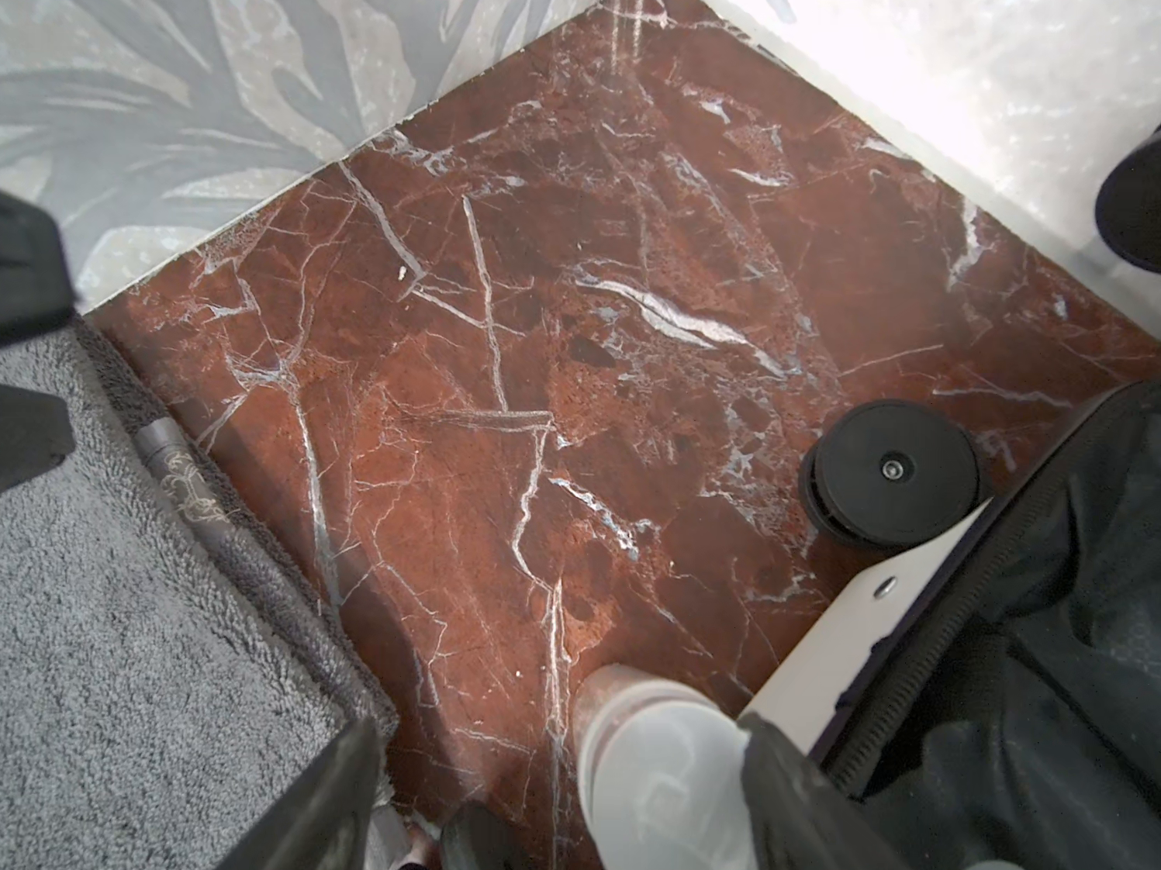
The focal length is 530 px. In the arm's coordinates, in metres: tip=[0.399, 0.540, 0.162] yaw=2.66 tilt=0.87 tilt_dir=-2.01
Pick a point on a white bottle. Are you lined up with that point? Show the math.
White bottle: pixel (666, 788)
Where the gripper would land if it went straight down: (566, 707)
Gap right in the image ≈ 0.022 m
Gap up in the image ≈ -0.008 m
Image right, in the arm's axes = (cos(yaw), sin(yaw)) = (cos(2.66), sin(2.66)) = (-0.886, 0.463)
Image up, in the arm's axes = (-sin(yaw), cos(yaw)) = (-0.463, -0.886)
Move = gap right × image right + gap up × image up = 0.022 × (-0.886, 0.463) + (-0.008) × (-0.463, -0.886) = (-0.016, 0.017) m
Target = tip + move = (0.399, 0.540) + (-0.016, 0.017) = (0.383, 0.557) m
Length of the move = √((-0.016)² + 0.017²) = 0.023 m
Lined up (within 0.02 m)? 0.023 ≥ 0.02, so no
